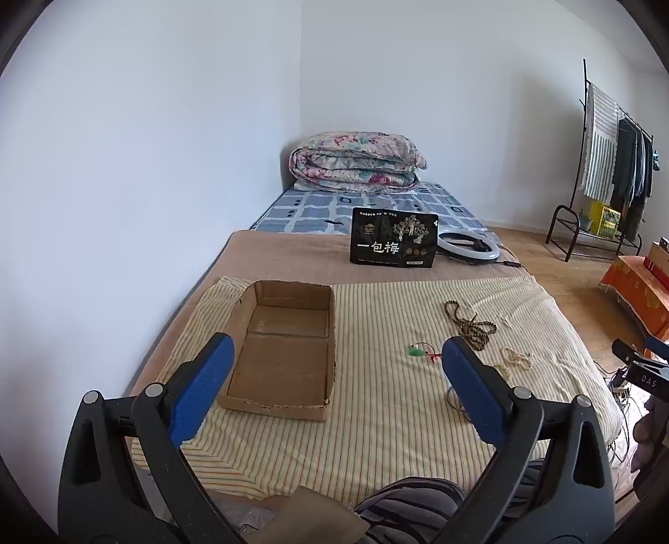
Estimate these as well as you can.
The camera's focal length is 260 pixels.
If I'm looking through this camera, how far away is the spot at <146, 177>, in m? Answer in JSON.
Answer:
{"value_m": 0.383}
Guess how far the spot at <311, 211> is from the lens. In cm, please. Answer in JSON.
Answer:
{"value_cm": 109.3}
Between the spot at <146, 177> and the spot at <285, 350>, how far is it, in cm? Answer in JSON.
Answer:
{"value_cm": 42.8}
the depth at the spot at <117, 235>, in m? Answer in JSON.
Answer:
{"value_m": 0.327}
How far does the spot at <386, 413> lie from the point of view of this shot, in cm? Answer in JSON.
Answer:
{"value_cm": 33.3}
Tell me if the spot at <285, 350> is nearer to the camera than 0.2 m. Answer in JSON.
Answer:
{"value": false}
